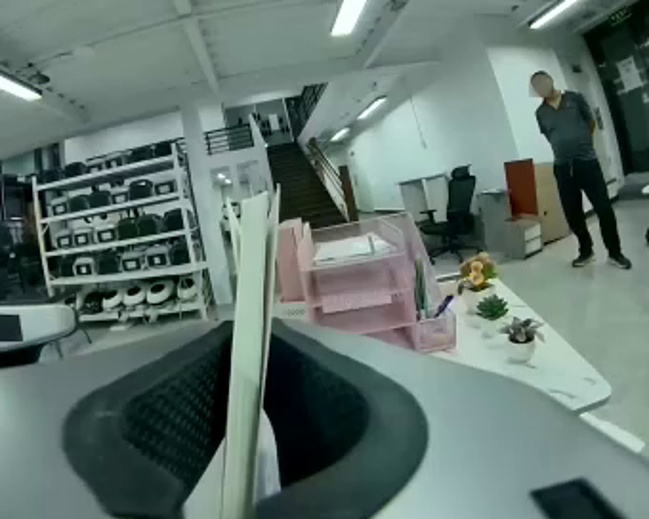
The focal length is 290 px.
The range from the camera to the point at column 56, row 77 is 174.4 centimetres.
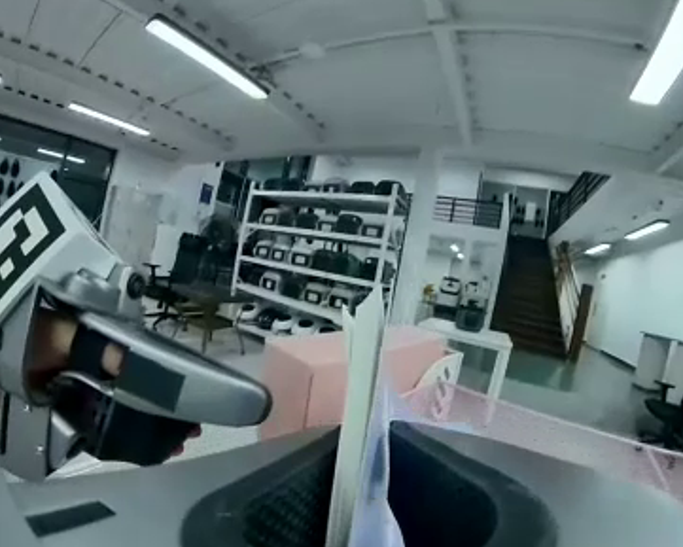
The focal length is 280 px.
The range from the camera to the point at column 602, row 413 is 192.0 centimetres.
